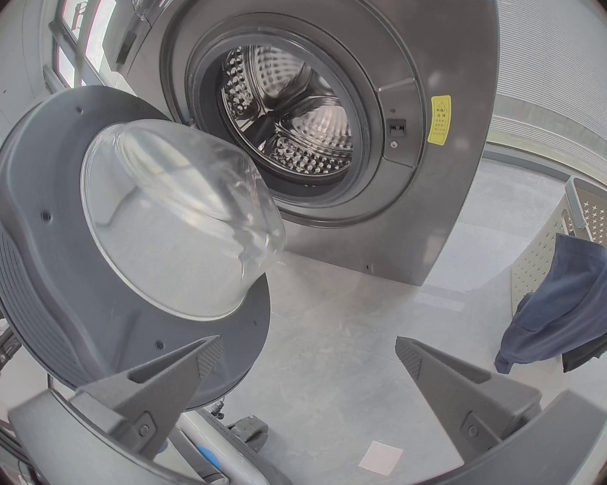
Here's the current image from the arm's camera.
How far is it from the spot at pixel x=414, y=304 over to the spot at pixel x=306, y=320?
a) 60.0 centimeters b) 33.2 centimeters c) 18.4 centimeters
b
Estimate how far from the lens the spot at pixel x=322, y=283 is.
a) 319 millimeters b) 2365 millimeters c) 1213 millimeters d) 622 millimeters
d
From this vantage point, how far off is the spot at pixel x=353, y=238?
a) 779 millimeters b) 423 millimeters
b
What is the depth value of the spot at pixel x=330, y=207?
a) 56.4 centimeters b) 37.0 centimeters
b
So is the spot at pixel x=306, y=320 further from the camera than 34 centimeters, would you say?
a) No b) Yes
b
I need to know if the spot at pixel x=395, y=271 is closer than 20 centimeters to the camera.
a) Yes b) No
b
